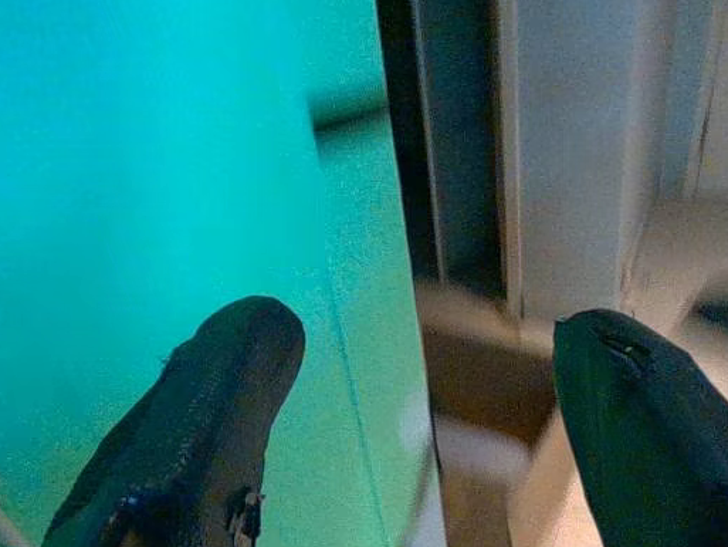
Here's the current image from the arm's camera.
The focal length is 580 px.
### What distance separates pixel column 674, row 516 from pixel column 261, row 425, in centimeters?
5.3cm

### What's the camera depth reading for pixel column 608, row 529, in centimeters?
7.8cm

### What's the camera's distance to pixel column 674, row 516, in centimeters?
6.2cm

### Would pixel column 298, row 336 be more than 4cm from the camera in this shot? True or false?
True

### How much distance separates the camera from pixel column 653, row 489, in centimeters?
6.6cm

